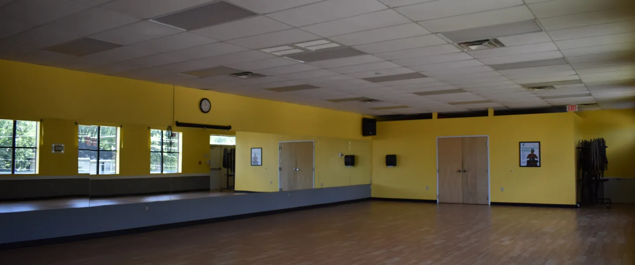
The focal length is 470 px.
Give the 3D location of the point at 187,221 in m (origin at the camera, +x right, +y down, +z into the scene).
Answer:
(-2.40, 1.65, 8.70)

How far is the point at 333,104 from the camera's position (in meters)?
11.5

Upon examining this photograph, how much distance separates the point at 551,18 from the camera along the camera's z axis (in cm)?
461

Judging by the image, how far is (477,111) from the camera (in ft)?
43.9

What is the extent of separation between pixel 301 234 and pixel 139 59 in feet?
12.1

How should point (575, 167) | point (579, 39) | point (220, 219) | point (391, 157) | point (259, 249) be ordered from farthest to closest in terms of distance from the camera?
point (391, 157), point (575, 167), point (220, 219), point (259, 249), point (579, 39)

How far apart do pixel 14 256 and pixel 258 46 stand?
405cm

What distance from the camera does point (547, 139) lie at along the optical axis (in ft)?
39.9

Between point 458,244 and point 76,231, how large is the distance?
18.6 feet

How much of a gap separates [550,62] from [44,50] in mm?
6726

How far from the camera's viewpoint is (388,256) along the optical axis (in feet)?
19.5

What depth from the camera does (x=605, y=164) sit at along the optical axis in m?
12.4

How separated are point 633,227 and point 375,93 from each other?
5268mm

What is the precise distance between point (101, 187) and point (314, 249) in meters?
3.68

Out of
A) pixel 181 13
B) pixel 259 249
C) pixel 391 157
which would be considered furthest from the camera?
pixel 391 157

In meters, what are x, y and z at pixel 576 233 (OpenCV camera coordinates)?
(4.26, 1.67, 7.74)

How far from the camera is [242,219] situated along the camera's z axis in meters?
9.59

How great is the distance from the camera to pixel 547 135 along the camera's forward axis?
39.9 feet

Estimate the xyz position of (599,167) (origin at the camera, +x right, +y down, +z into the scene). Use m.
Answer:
(7.20, 0.88, 11.99)

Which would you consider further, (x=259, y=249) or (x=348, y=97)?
(x=348, y=97)

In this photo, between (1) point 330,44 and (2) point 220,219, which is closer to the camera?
(1) point 330,44

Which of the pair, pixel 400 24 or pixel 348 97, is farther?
pixel 348 97

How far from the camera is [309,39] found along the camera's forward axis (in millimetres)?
5406
